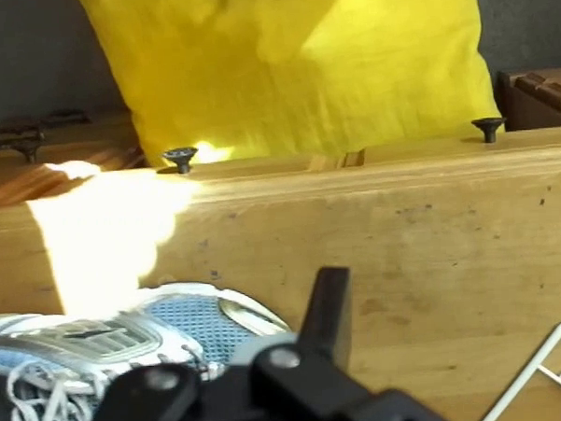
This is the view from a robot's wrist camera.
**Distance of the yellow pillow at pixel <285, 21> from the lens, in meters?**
0.687 meters

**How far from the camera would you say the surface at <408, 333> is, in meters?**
0.535 meters

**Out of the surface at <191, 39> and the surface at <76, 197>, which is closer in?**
The surface at <76, 197>

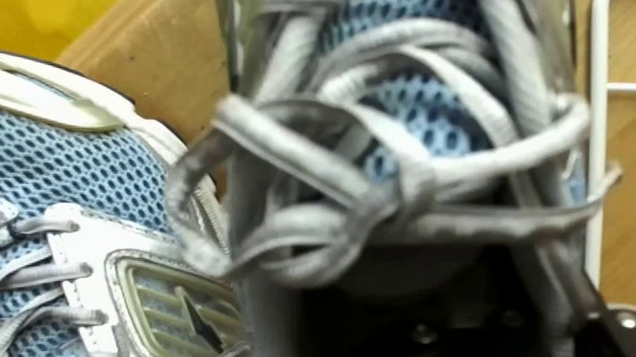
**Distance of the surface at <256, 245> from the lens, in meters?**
0.110 meters

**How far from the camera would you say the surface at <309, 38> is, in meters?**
0.119 meters

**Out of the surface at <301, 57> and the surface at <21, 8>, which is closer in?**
The surface at <301, 57>

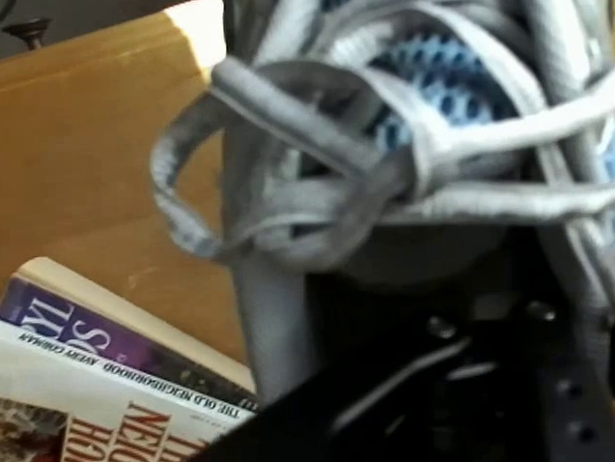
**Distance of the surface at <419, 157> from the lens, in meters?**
0.095 meters

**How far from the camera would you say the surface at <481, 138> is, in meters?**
0.098 meters

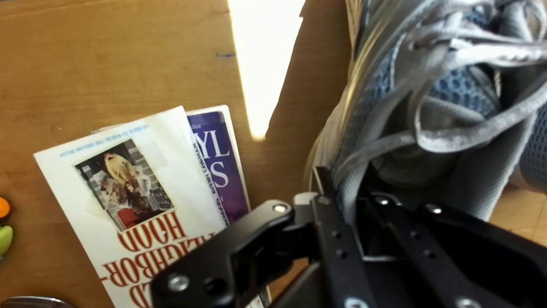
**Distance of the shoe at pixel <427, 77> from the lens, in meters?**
0.127 meters

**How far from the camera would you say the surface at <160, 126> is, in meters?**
0.210 meters

